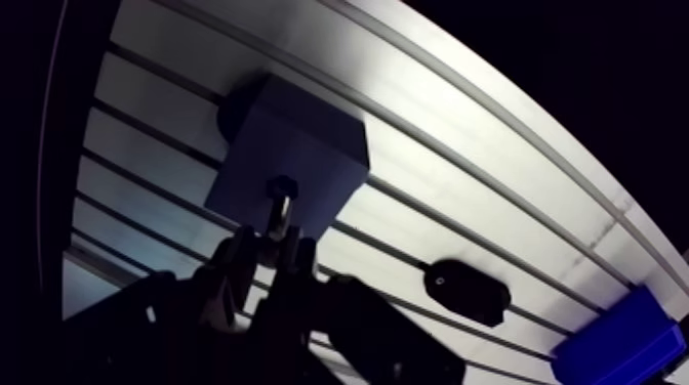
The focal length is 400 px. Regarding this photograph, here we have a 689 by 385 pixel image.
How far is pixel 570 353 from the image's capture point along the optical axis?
1.351 feet

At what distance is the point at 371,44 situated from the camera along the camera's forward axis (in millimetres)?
247

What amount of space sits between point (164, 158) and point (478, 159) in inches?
9.78

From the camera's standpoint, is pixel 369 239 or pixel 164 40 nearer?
pixel 164 40

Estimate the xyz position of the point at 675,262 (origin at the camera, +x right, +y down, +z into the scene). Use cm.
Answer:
(42.5, 7.6, 36.0)

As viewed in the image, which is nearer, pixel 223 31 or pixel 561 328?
pixel 223 31

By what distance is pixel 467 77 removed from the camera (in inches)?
10.13

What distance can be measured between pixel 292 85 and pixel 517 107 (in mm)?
165

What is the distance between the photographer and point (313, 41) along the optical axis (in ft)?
0.806

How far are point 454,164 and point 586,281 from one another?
0.229 meters

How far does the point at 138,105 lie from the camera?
0.877 ft

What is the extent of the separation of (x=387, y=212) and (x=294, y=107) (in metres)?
0.129

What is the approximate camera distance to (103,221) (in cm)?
32.8

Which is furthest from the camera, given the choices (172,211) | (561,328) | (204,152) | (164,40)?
(561,328)

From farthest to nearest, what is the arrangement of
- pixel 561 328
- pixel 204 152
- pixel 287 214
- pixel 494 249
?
pixel 561 328 → pixel 494 249 → pixel 204 152 → pixel 287 214

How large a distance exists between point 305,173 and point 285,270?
9.4 centimetres

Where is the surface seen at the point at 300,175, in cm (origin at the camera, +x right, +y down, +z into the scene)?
(-2.2, -1.6, 22.1)

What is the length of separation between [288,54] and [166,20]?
92mm

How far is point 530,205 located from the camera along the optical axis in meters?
0.324

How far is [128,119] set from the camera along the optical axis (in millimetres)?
279

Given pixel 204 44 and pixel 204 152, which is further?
pixel 204 152

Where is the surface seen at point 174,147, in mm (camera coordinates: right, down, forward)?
(-131, -44, 289)

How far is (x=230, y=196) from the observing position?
22.8cm
